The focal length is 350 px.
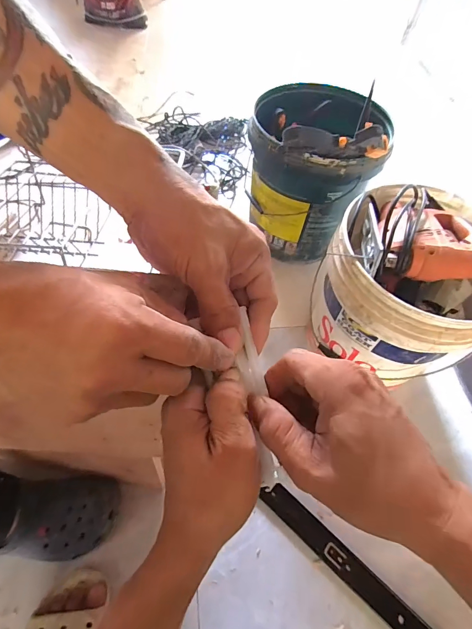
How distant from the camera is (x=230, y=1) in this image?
1.93 meters

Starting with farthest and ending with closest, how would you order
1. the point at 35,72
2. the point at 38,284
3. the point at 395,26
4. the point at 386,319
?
the point at 395,26 → the point at 386,319 → the point at 35,72 → the point at 38,284

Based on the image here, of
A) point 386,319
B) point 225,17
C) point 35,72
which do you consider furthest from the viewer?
point 225,17

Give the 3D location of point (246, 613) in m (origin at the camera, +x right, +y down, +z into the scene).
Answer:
(0.016, 0.459, 0.533)

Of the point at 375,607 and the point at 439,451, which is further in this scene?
the point at 439,451

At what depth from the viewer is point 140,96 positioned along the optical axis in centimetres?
132.8

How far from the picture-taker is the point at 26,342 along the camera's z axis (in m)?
0.17

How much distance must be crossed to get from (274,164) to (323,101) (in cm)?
25.6

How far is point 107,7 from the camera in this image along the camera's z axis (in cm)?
154.6

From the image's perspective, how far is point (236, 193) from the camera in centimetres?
106.0

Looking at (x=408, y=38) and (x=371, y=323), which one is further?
(x=408, y=38)

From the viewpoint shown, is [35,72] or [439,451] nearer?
[35,72]

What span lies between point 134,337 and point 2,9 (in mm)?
199

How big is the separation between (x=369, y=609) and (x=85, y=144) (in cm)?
72.2

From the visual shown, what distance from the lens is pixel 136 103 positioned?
4.309 ft

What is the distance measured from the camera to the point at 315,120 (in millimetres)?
838

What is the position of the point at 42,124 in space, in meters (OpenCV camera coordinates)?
(-0.118, -0.116, 0.211)

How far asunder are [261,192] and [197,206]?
2.017 feet

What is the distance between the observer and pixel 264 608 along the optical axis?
0.54 m

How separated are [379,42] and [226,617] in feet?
7.78

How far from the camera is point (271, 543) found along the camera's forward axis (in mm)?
582

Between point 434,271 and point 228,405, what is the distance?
42.4 centimetres

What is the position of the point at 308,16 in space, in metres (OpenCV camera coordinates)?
(0.394, -1.627, 1.895)
